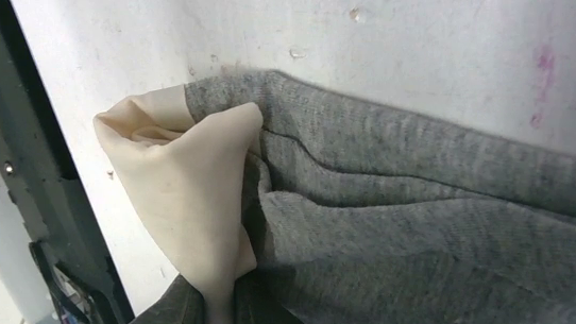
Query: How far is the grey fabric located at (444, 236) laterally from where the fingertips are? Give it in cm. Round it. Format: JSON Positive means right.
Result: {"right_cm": 4}
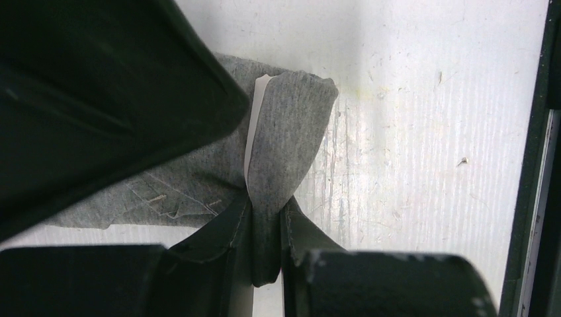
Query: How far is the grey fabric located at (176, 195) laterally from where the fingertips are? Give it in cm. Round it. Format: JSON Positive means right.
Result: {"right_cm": -5}
